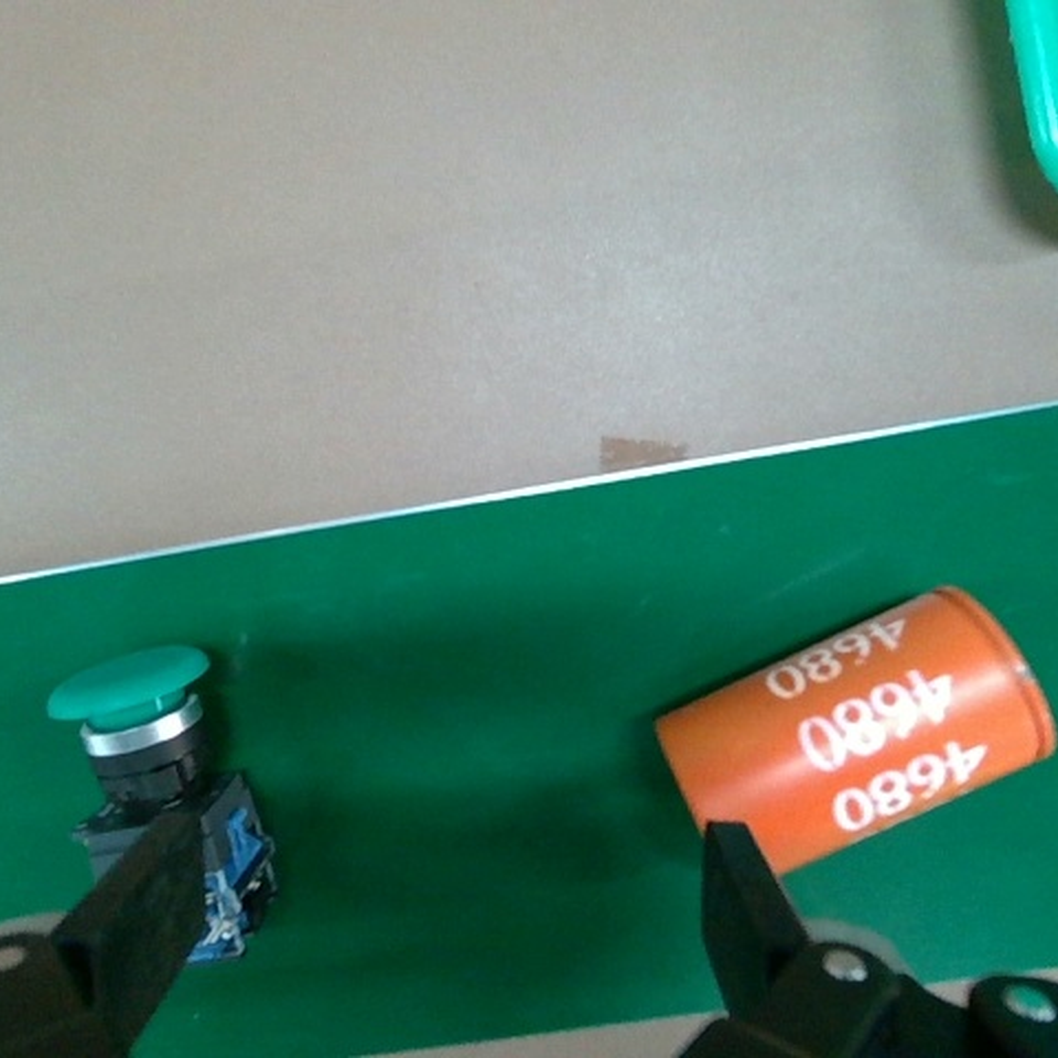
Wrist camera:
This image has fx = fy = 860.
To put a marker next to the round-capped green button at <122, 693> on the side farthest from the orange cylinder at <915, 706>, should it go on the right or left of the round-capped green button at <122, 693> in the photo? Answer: left
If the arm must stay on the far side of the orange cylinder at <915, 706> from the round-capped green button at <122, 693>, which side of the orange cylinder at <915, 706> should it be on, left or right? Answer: right
